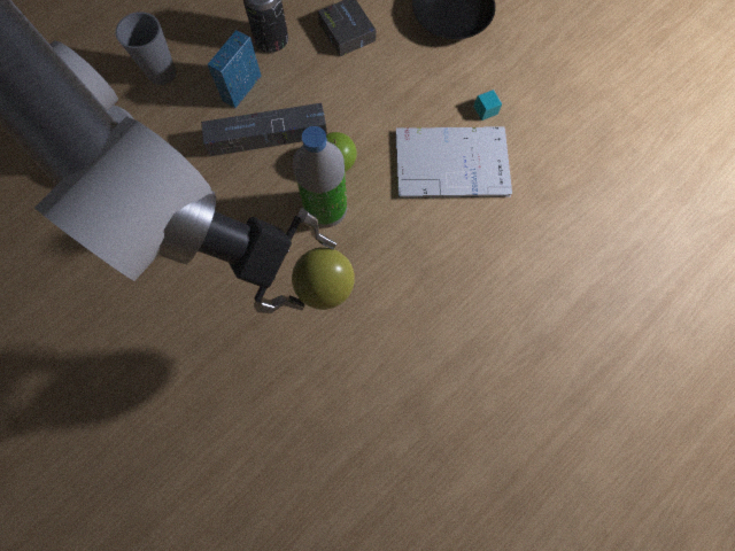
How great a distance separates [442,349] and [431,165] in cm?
30.4

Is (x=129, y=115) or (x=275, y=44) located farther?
(x=275, y=44)

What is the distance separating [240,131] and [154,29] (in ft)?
0.75

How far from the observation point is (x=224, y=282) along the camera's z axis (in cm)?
79.2

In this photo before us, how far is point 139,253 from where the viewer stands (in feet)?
1.53

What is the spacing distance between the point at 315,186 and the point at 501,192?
12.78 inches

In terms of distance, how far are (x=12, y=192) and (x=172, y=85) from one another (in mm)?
318

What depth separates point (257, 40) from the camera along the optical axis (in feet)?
2.93

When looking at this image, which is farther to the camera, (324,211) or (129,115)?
(129,115)

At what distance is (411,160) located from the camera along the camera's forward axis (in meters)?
0.85

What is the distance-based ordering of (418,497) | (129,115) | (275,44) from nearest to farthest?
1. (418,497)
2. (129,115)
3. (275,44)

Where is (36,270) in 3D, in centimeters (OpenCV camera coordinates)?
(-51.8, -0.8, 79.5)

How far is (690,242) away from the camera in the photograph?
818 mm

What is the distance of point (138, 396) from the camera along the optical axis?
740 millimetres

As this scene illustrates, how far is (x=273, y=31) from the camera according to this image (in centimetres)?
86.9

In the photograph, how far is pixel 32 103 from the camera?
44.4 centimetres

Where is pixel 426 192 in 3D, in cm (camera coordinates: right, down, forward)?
(9.6, -13.6, 82.9)

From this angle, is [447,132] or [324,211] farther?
[447,132]

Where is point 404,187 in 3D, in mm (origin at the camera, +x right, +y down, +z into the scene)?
(61, -144, 831)

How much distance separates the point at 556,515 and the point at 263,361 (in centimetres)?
46.5

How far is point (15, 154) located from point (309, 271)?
0.63 m

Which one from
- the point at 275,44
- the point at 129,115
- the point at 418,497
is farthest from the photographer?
the point at 275,44

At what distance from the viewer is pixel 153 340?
0.77 m
